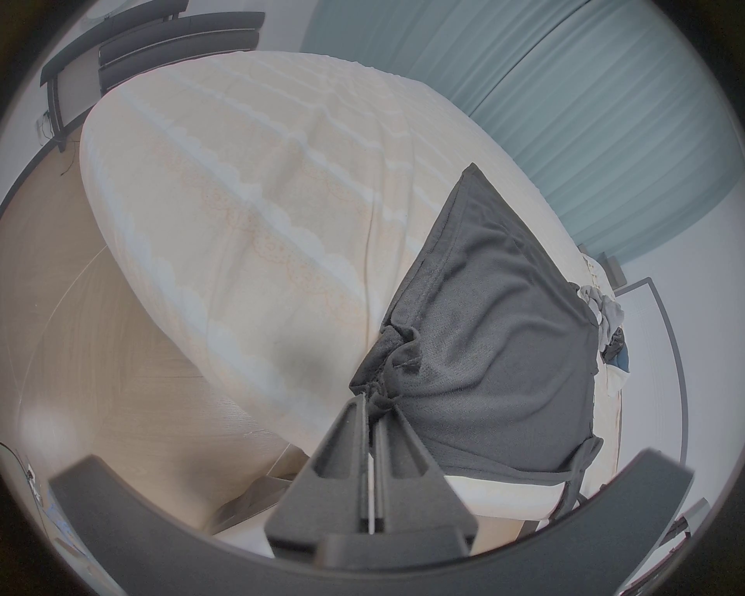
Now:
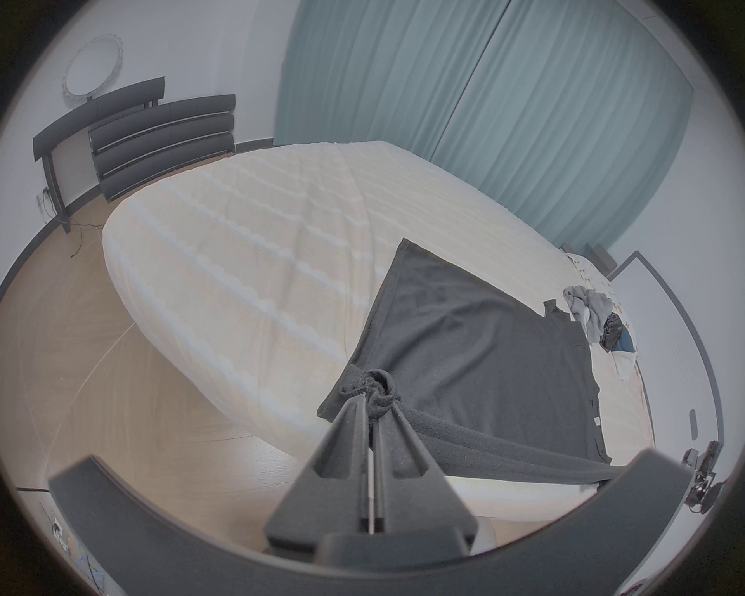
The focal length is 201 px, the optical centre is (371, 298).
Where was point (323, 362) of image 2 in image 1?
[325, 292]
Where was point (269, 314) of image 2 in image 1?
[250, 204]
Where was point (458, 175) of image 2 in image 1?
[495, 140]
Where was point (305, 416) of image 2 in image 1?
[282, 381]
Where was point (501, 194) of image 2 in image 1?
[534, 174]
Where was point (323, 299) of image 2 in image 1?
[339, 201]
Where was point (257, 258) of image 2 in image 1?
[253, 134]
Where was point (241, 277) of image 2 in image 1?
[223, 153]
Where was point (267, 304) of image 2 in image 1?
[251, 190]
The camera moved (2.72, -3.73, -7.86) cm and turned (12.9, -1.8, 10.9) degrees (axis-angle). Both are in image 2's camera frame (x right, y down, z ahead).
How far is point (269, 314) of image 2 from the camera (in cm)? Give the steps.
In image 1: (250, 204)
Lens distortion: too large to triangulate
Depth: about 20.3 cm
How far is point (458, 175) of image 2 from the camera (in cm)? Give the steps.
In image 1: (495, 140)
Lens distortion: too large to triangulate
Depth: about 126.3 cm
